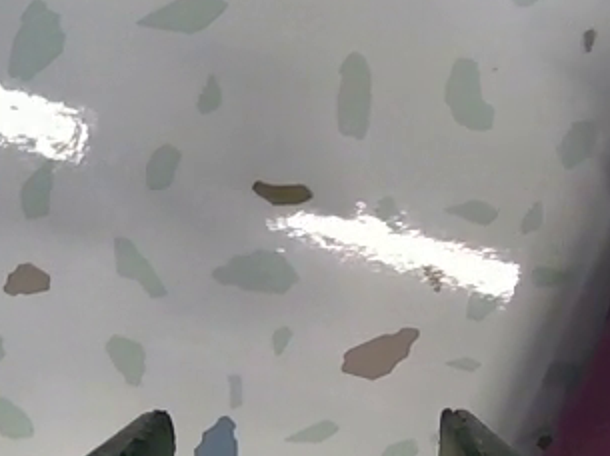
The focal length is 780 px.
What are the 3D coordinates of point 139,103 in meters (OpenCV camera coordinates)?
(-0.036, -0.027, 0.177)

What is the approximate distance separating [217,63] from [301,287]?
0.059m

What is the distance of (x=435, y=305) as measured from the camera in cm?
20.4

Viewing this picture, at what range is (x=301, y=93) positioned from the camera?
179 mm

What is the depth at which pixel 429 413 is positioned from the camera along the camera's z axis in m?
0.217

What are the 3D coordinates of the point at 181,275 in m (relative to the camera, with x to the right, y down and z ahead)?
(-0.030, 0.012, 0.193)

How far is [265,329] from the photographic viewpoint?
0.201m

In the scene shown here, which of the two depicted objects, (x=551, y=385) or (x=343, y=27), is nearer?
(x=343, y=27)

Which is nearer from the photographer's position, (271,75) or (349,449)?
(271,75)

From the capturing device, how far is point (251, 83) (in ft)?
0.582

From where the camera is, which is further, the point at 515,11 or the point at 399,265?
the point at 399,265

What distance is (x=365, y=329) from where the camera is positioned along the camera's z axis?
0.205 metres

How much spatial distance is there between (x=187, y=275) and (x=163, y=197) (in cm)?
2.1

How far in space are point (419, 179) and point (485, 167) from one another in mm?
17

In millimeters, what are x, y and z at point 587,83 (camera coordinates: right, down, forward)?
(67, -34, 185)

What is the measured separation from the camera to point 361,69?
179 millimetres

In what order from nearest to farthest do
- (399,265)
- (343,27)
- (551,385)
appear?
(343,27)
(399,265)
(551,385)

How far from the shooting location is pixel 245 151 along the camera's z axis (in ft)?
0.601

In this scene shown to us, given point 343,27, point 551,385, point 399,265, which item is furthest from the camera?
point 551,385

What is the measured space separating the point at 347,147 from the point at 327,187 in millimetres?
11

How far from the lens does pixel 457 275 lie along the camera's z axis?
0.660 ft

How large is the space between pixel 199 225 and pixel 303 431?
68mm

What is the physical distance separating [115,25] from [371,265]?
8.2cm
